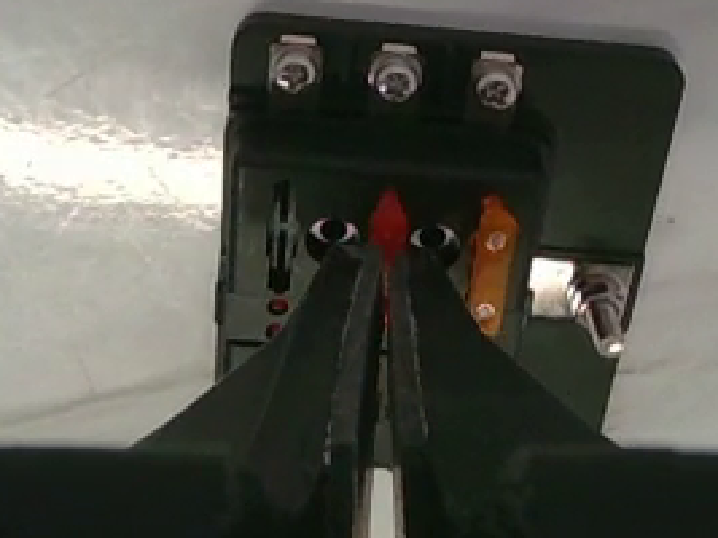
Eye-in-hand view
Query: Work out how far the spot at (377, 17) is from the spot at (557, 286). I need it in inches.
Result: ~2.2 in
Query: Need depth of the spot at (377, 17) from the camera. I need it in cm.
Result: 15.9 cm, roughly.
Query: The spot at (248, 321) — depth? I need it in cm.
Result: Somewhere near 17.2 cm.
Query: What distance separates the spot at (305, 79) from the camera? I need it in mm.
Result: That's 158 mm.
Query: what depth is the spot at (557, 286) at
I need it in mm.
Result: Approximately 179 mm.
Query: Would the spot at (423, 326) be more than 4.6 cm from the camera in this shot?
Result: yep
